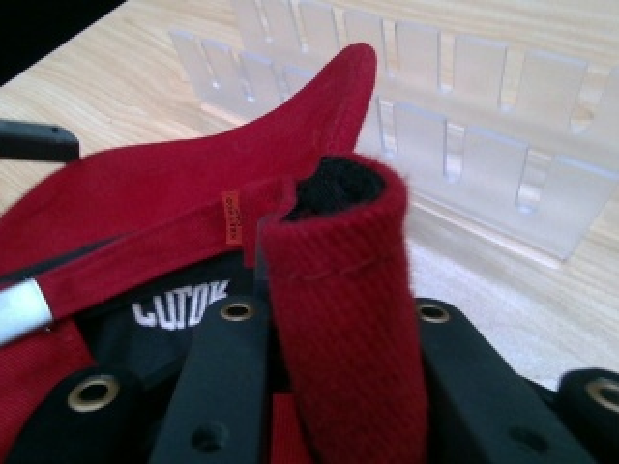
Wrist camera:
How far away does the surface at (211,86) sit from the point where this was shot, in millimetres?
approximately 323 mm
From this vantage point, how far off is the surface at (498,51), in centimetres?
approximately 23.6 cm
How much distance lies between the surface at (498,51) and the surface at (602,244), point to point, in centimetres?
approximately 11.7 cm
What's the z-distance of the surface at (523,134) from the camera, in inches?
approximately 10.3 in
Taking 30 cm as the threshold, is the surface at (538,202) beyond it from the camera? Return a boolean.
false
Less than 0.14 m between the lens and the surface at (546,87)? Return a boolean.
false
